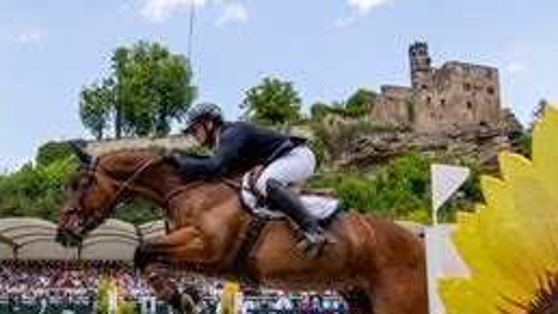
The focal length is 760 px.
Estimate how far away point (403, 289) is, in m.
4.225
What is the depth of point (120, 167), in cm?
474.2
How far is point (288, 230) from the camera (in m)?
4.214
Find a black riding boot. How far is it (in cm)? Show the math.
Pixel: (301, 219)
Endpoints: (269, 180), (323, 252)
Span in the image = √((323 − 269)² + (252 − 180)²) = 90 px
Actual span ≈ 47.9 cm
Distance = focal length × actual span / span in the image = 760 × 47.9 / 90 = 404.5 cm
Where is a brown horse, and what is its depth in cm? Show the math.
Pixel: (271, 258)
Endpoints: (72, 185), (427, 302)
Span in the image = √((427 − 72)² + (302 − 185)²) = 374 px
Actual span ≈ 209.9 cm
Distance = focal length × actual span / span in the image = 760 × 209.9 / 374 = 426.5 cm
